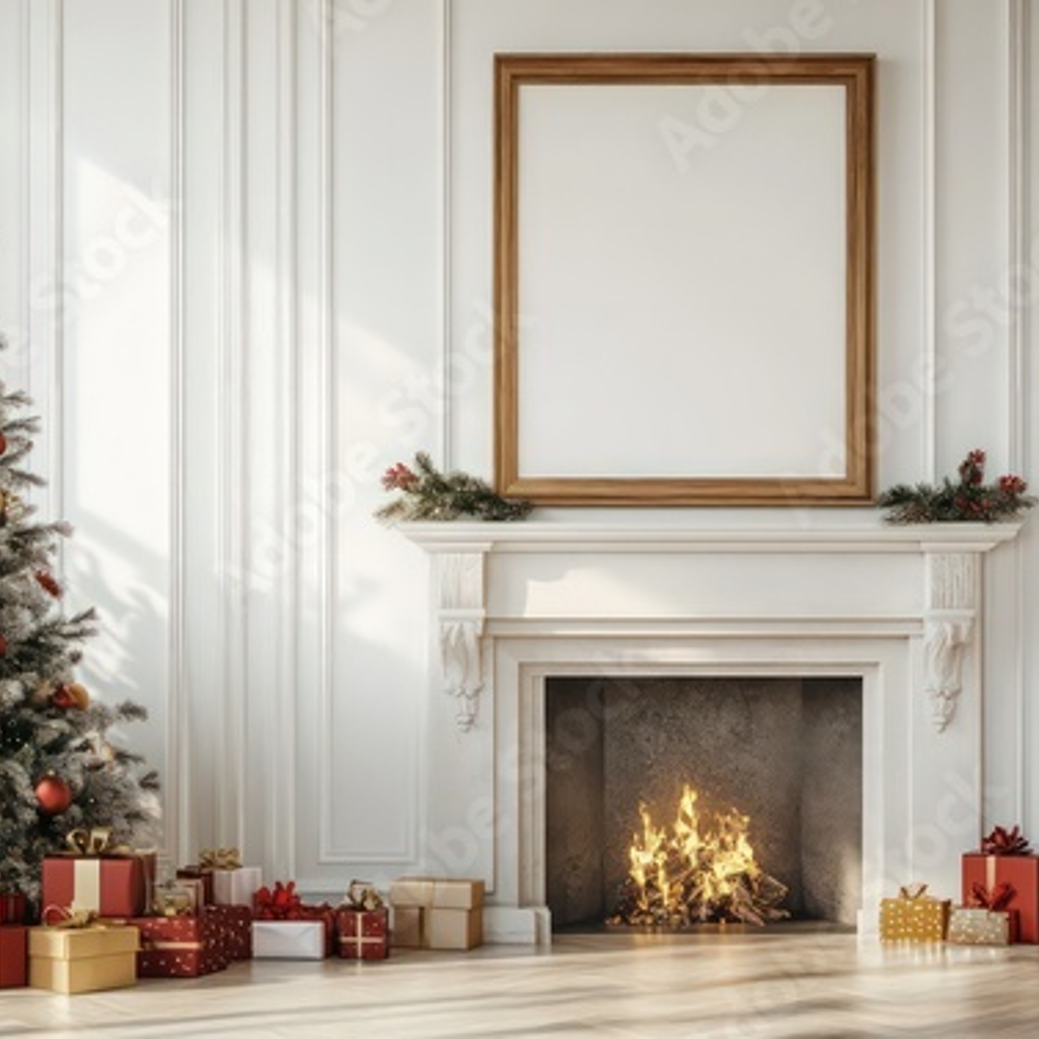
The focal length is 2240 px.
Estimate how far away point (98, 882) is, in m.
6.129
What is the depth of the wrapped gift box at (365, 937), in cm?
672.3
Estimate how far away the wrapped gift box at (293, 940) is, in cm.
671.1
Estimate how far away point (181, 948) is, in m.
6.234
